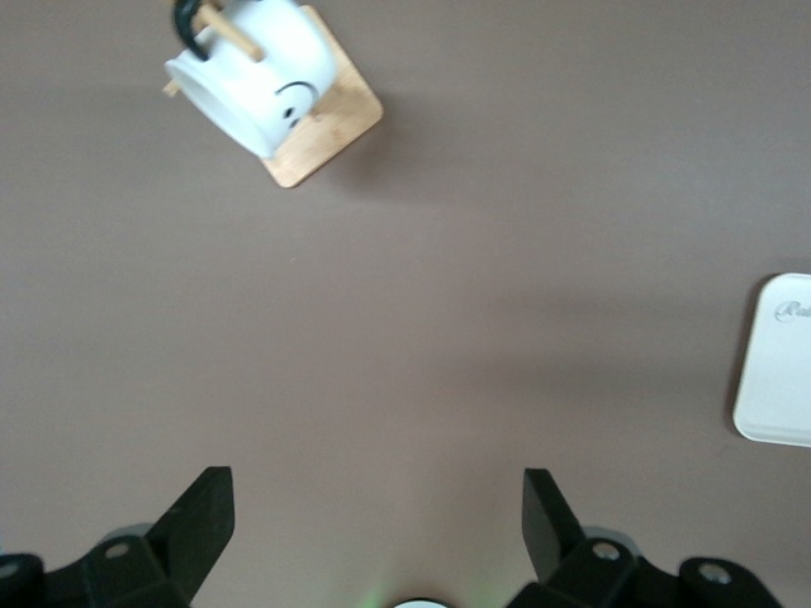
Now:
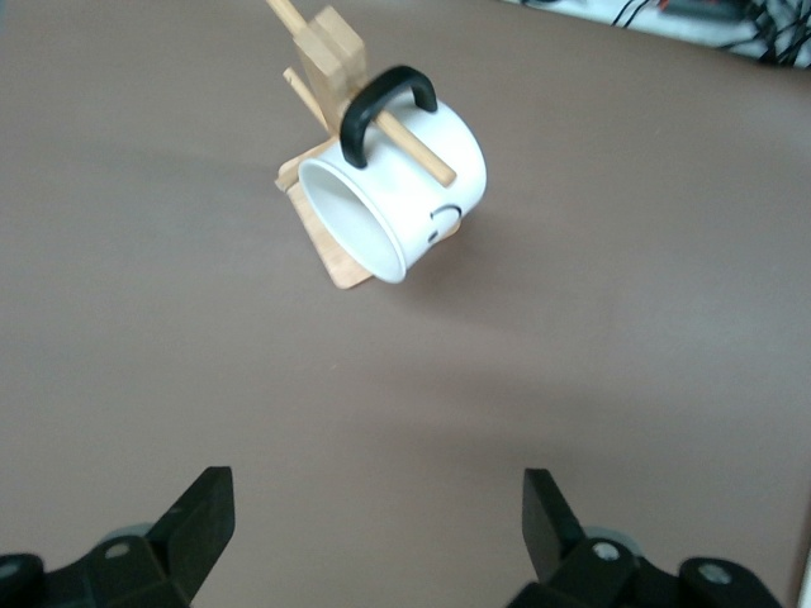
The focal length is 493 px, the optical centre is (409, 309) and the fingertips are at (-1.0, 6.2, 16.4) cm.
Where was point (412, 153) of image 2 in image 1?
[228, 38]
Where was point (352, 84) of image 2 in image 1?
out of view
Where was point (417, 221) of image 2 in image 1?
[267, 101]
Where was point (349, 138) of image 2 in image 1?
[183, 35]
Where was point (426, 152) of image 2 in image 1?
[238, 32]
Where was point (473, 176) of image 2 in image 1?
[314, 53]
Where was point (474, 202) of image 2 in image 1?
[326, 77]
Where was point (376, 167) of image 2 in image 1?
[217, 58]
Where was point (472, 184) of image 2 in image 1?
[315, 60]
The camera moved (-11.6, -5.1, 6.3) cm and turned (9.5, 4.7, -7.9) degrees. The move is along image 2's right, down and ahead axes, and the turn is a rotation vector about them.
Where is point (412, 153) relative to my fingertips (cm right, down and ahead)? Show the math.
Same point in image 1: (228, 38)
Lens distortion: small
Without the rotation = (228, 38) rotated by (-9.5, -4.7, 7.9) degrees = (229, 107)
Shift in x = 229 - 412 = -183 px
Pixels from centre = 229 - 409 = -180 px
Depth = (focal length · move right - pixels from centre · move ahead) / shift = (493 · (-11.6) - (-180) · 6.3) / (-183) = (-5718.8 - (-1134)) / (-183) = -4584.8 / (-183) = 25.1 cm
Right of the camera = (x - centre x) · depth / focal length = (412 - 409) · 25.1 / 493 = 0.2 cm
Down from the camera = (y - centre y) · depth / focal length = (153 - 309) · 25.1 / 493 = -7.9 cm
From the fingertips = (right, down, depth) - fingertips = (0.2, -7.9, 25.1) - (-1.0, 6.2, 16.4) = (1.2, -14.1, 8.7) cm
Between the fingers? no
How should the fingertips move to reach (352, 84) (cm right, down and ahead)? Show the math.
Same point in image 1: out of view, so can't triangulate
Estimated depth ≈ 26.1 cm
Right of the camera = (x - centre x) · depth / focal length = (352 - 409) · 26.1 / 493 = -3.0 cm
Down from the camera = (y - centre y) · depth / focal length = (84 - 309) · 26.1 / 493 = -11.9 cm
From the fingertips = (right, down, depth) - fingertips = (-3.0, -11.9, 26.1) - (-1.0, 6.2, 16.4) = (-2.0, -18.1, 9.7) cm
Between the fingers? no
